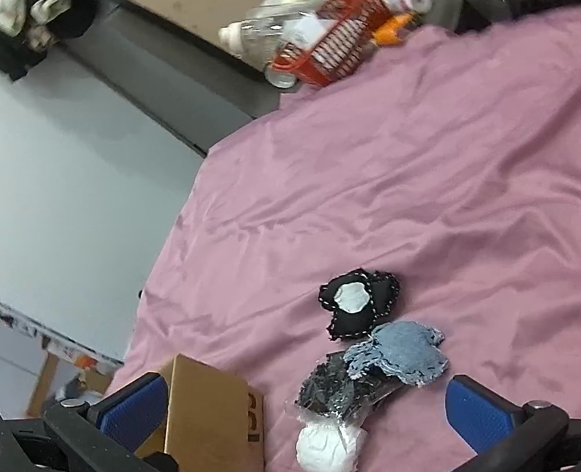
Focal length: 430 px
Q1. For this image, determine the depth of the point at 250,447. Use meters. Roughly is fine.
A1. 0.33 meters

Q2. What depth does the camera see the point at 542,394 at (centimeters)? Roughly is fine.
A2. 21 centimeters

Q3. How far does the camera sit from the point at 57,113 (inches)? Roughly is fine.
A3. 56 inches

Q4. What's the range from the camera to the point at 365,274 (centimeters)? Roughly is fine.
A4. 33 centimeters

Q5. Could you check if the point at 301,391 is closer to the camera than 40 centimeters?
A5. yes

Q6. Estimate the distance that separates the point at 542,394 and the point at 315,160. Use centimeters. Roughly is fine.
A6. 38 centimeters

